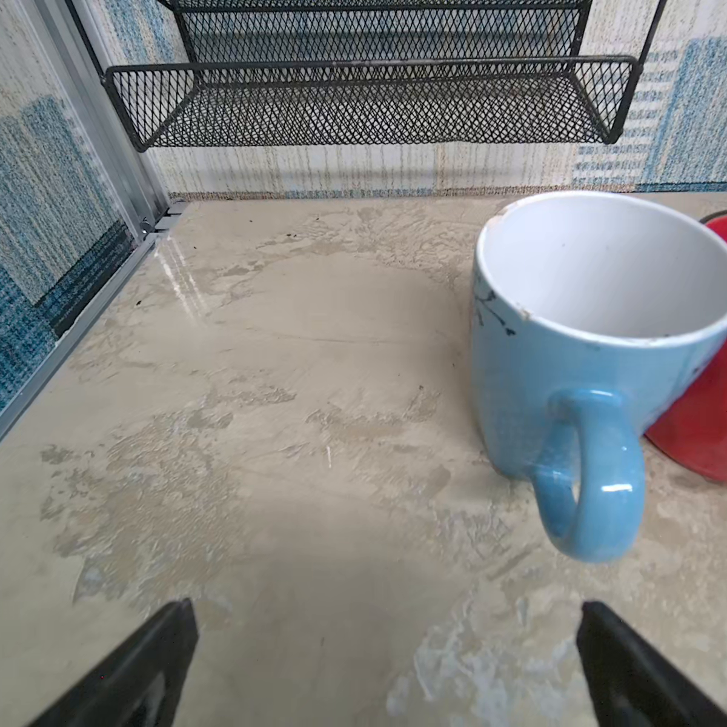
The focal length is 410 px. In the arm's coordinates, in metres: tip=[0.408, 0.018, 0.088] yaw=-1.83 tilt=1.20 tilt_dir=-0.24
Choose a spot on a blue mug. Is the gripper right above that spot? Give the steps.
Blue mug: at (556, 349)
Going straight down, the gripper lands at: (393, 646)
Offset right in the image ≈ 0.052 m
Offset up in the image ≈ 0.053 m
Image right, in the arm's axes = (cos(yaw), sin(yaw)) = (cos(-1.83), sin(-1.83)) = (-0.256, -0.967)
Image up, in the arm's axes = (-sin(yaw), cos(yaw)) = (0.967, -0.256)
Move = offset right × image right + offset up × image up = 0.052 × (-0.256, -0.967) + 0.053 × (0.967, -0.256) = (0.038, -0.064) m
Target = tip + move = (0.408, 0.018) + (0.038, -0.064) = (0.446, -0.046) m
Distance to move = √(0.038² + (-0.064)²) = 0.074 m
Lined up (within 0.02 m)? 0.074 ≥ 0.02, so no
